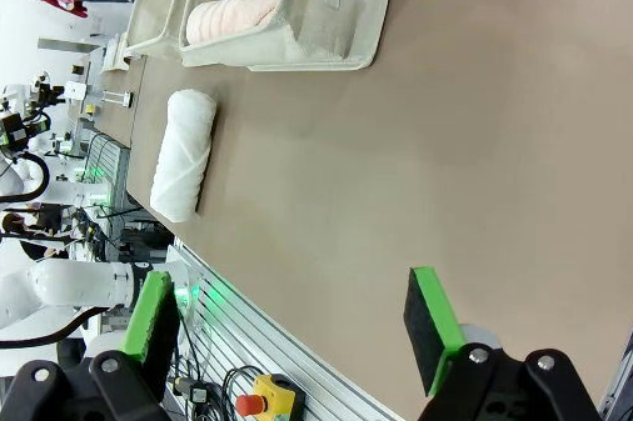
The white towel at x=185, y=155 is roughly 85mm across.
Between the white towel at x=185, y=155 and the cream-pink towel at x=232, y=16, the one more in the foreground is the cream-pink towel.
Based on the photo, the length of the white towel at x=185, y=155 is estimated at 222mm.
